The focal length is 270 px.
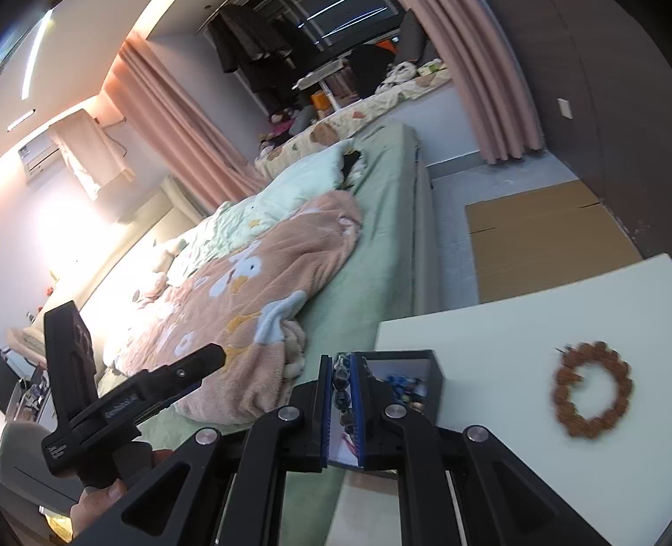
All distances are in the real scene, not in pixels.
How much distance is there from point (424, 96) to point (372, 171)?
0.884m

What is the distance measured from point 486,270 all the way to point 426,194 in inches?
17.23

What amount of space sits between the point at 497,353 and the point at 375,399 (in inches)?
8.67

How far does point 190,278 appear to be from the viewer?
105.0 cm

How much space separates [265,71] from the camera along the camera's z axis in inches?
65.63

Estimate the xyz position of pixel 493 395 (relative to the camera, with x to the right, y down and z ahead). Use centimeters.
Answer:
(15.3, 11.6, 20.9)

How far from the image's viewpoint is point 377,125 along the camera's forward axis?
149.1 centimetres

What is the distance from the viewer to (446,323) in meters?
0.305

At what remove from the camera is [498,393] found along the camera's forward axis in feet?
0.679

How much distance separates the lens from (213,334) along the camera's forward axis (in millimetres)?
442

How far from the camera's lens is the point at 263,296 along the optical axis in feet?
1.494

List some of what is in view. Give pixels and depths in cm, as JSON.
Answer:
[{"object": "box", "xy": [432, 385], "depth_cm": 21.1}]

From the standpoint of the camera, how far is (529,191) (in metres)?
1.030

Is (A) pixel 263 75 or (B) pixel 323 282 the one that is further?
(A) pixel 263 75

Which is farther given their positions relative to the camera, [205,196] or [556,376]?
[205,196]

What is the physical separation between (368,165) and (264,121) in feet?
6.289

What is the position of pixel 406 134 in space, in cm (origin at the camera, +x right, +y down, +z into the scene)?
(35.5, -71.0, 121.1)

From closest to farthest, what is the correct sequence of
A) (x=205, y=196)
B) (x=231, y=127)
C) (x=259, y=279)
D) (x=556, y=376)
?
1. (x=556, y=376)
2. (x=259, y=279)
3. (x=231, y=127)
4. (x=205, y=196)
